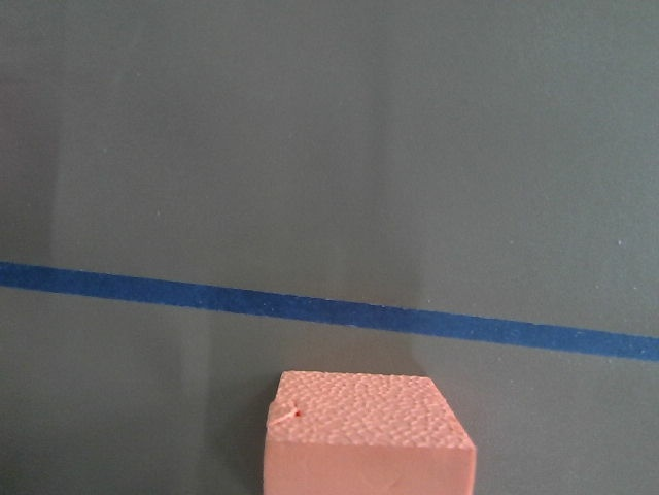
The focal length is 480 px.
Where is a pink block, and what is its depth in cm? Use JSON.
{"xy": [348, 433], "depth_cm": 13.7}
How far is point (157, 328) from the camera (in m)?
0.190
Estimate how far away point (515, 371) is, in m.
0.191
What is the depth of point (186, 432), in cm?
19.2
